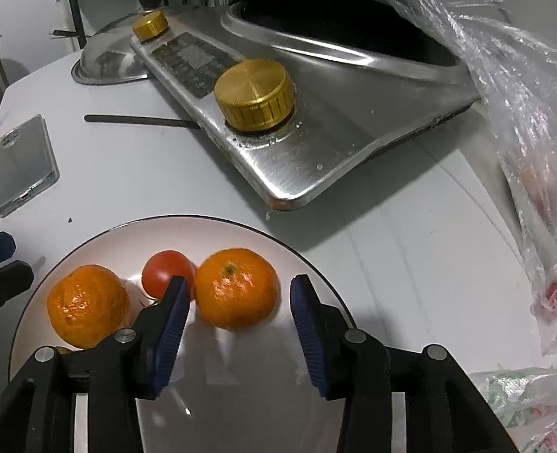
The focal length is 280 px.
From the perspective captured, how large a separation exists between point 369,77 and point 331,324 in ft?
0.53

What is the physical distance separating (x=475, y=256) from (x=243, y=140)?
0.20m

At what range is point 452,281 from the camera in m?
0.18

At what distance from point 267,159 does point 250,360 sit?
101mm

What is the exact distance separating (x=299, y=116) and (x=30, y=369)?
0.16 metres

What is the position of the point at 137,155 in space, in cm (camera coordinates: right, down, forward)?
(-12.4, -6.2, 22.3)

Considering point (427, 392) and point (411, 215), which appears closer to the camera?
point (427, 392)

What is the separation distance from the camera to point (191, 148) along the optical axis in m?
0.23

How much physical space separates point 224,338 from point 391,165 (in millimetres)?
201

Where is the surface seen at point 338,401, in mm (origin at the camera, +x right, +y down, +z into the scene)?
(31, 81, 112)

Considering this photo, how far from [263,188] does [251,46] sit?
0.14 meters

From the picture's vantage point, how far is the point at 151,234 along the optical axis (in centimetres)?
14.6

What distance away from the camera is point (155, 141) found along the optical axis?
0.24 metres

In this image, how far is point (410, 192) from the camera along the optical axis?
0.22 m

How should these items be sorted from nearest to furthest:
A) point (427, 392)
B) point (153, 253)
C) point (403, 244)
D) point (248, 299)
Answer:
point (427, 392) < point (248, 299) < point (153, 253) < point (403, 244)

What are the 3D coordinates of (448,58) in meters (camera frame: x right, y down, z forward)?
(0.169, -0.151, 0.198)

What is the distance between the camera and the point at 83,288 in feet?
0.33

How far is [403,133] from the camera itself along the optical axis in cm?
14.0

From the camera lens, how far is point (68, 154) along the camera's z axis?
22.0cm

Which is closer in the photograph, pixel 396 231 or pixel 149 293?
pixel 149 293

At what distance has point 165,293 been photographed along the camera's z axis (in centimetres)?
10.2

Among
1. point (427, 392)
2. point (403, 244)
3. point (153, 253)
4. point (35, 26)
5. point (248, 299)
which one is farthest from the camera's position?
point (35, 26)

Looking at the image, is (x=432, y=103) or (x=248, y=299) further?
(x=432, y=103)
